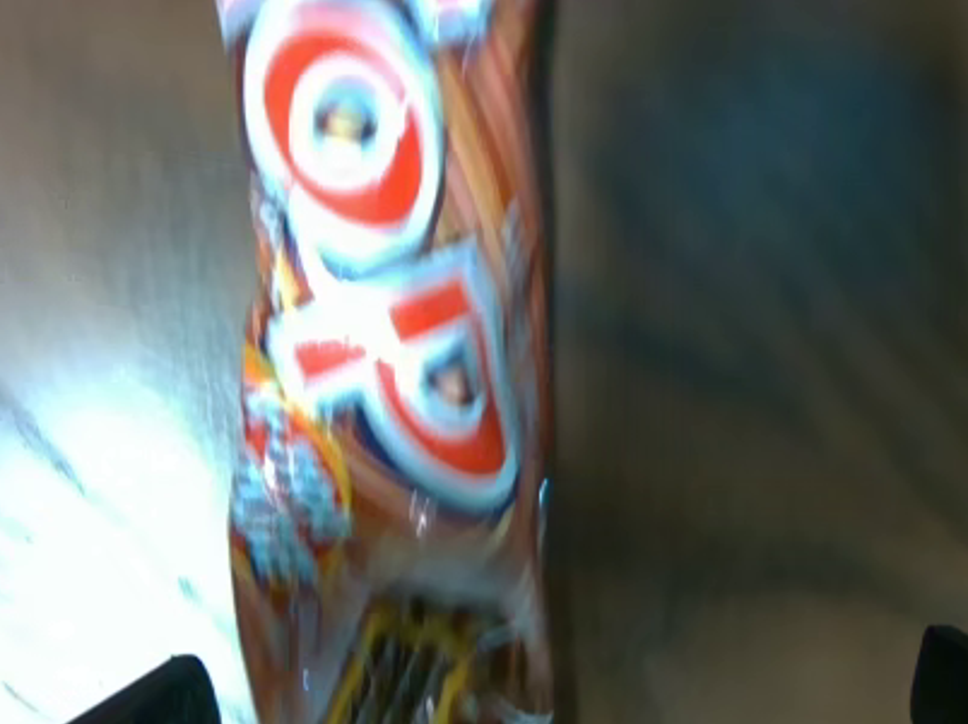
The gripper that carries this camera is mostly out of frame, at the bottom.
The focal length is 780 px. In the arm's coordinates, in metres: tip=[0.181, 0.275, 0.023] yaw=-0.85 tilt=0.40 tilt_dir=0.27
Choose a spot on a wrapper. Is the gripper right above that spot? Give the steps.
Wrapper: pixel (386, 518)
Where the gripper would land: (526, 668)
Offset right in the picture ≈ -0.019 m
Offset up in the picture ≈ 0.022 m
Picture right, in the arm's axes = (cos(yaw), sin(yaw)) = (cos(-0.85), sin(-0.85)) = (0.660, -0.751)
Picture up, in the arm's axes = (-sin(yaw), cos(yaw)) = (0.751, 0.660)
Move = offset right × picture right + offset up × picture up = -0.019 × (0.660, -0.751) + 0.022 × (0.751, 0.660) = (0.004, 0.029) m
Target = tip + move = (0.181, 0.275) + (0.004, 0.029) = (0.185, 0.304) m
Distance to move = √(0.004² + 0.029²) = 0.029 m
Lined up (within 0.02 m)? 0.029 ≥ 0.02, so no
